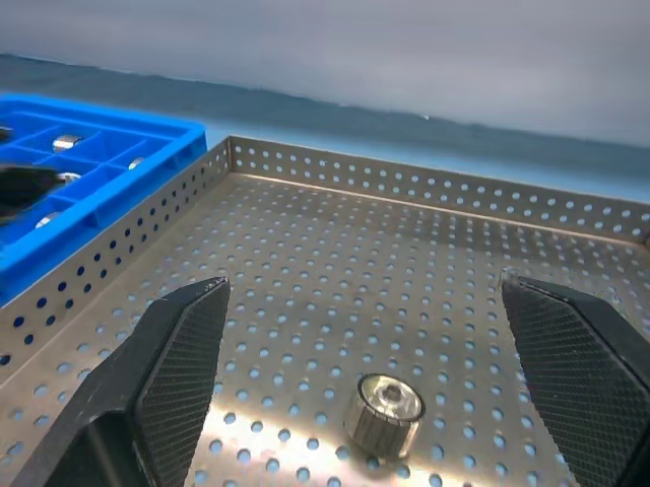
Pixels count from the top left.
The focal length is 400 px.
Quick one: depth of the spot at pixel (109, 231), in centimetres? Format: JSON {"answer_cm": 28.9}
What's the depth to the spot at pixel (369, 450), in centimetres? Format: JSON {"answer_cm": 21.0}
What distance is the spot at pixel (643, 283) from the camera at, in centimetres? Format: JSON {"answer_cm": 32.6}
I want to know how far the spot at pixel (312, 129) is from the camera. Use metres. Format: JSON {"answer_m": 0.545}
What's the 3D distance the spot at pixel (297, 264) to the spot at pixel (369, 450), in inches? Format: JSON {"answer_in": 6.2}
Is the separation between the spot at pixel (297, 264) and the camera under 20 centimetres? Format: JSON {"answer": false}
